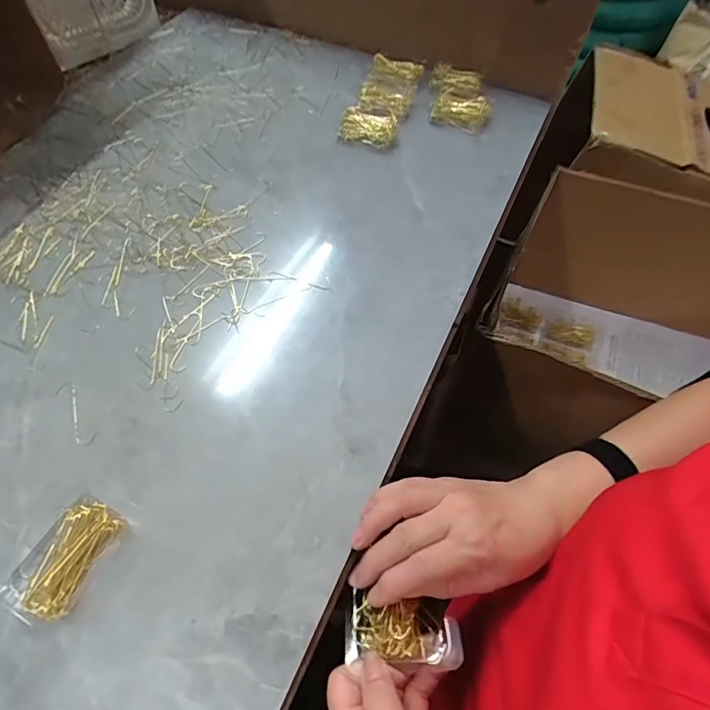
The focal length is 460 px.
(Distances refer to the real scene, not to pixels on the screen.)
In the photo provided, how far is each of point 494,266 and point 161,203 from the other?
60.3 centimetres

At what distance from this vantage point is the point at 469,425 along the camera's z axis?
765mm

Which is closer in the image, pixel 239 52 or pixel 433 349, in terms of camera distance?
pixel 433 349

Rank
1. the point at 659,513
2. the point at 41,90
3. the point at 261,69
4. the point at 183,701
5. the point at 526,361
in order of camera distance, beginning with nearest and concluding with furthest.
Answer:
1. the point at 659,513
2. the point at 183,701
3. the point at 526,361
4. the point at 41,90
5. the point at 261,69

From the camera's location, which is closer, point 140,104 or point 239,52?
point 140,104

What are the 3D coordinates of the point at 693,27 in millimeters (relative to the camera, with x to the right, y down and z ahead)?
(812, -786, 1112)

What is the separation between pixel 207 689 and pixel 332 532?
4.63 inches

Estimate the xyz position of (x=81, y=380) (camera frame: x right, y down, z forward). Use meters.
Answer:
(-0.232, 0.022, 0.392)

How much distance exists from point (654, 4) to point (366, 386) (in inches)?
49.98

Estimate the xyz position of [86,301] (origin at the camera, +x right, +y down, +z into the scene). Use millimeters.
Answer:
(-253, -51, 437)

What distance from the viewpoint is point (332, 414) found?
14.94 inches

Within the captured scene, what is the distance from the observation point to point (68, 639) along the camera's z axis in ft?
0.97

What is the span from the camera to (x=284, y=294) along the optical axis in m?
0.44

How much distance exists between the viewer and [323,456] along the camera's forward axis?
35.8 centimetres

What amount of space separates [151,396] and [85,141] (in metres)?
0.38

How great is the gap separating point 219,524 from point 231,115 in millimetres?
518

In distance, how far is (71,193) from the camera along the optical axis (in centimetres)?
51.7

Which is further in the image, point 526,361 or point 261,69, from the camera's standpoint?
point 261,69

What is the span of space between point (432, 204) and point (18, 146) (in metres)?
0.50

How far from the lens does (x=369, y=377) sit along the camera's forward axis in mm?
404

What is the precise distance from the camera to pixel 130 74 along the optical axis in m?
0.66

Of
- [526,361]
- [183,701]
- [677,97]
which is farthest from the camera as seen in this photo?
[677,97]

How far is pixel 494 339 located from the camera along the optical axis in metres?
0.51
